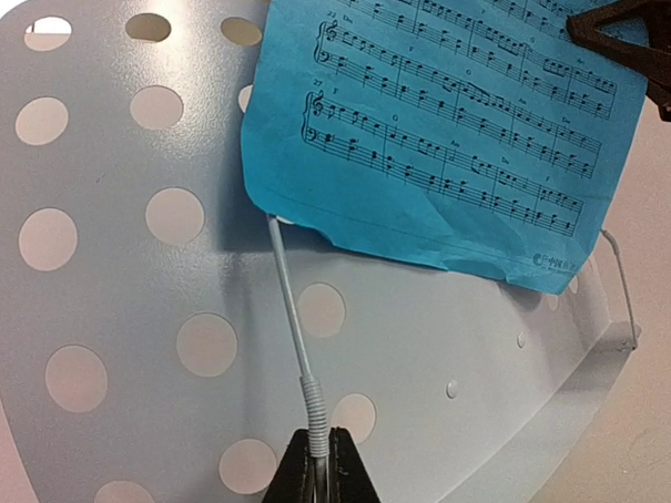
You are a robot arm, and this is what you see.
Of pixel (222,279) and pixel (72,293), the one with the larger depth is pixel (222,279).
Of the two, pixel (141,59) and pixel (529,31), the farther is pixel (529,31).
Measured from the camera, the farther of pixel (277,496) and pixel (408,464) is pixel (408,464).
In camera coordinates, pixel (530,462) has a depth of 16.6 cm.
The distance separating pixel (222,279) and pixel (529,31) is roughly 19.2 cm.
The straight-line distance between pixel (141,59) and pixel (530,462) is 26.9 cm.
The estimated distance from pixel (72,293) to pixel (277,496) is 8.4 cm.
